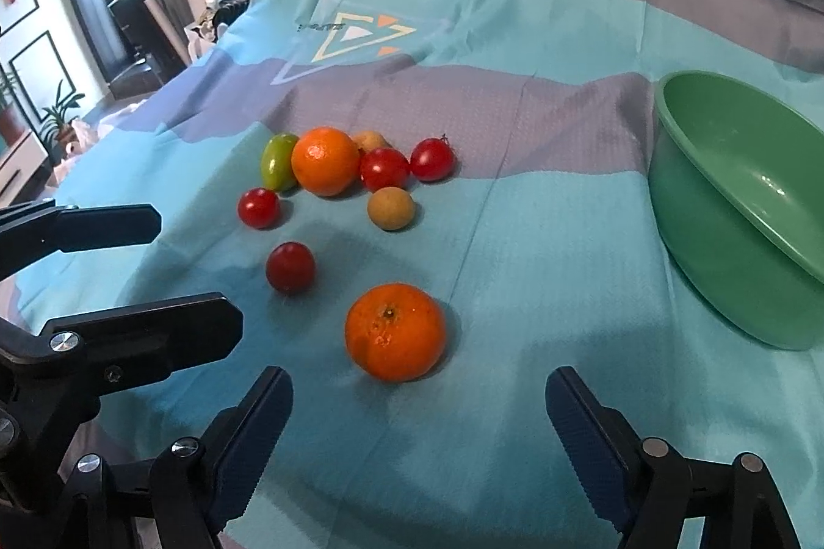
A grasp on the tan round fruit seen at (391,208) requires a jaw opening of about 2.6 cm.
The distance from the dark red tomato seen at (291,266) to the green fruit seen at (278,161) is 9.1 cm.
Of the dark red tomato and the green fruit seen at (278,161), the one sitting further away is the green fruit.
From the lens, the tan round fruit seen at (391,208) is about 20.7 cm away.
